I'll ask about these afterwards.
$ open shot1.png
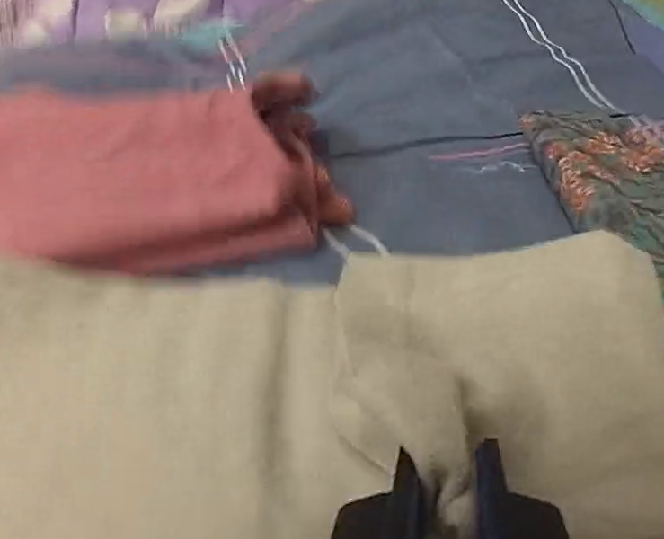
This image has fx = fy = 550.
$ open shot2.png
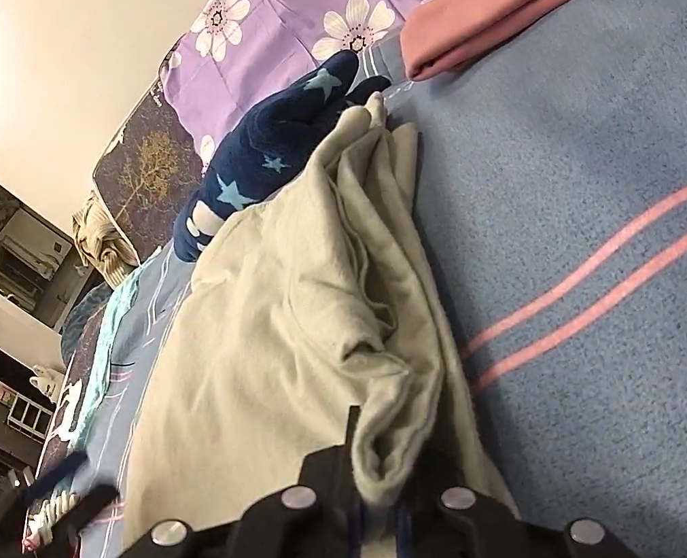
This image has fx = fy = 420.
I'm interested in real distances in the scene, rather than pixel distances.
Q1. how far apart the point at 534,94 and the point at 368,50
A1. Just about 55.6 centimetres.

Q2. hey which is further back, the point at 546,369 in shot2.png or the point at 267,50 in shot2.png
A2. I think the point at 267,50 in shot2.png.

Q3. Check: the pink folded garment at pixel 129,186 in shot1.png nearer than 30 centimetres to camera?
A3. yes

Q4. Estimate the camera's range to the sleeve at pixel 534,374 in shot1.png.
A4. 12.8 centimetres or so.

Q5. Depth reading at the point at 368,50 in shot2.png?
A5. Maybe 63.1 centimetres.

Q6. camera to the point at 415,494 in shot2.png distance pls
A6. Estimated at 8.2 centimetres.

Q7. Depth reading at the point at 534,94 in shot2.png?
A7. Somewhere near 16.5 centimetres.

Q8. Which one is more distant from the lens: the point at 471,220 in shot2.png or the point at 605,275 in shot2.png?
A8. The point at 471,220 in shot2.png is deeper.

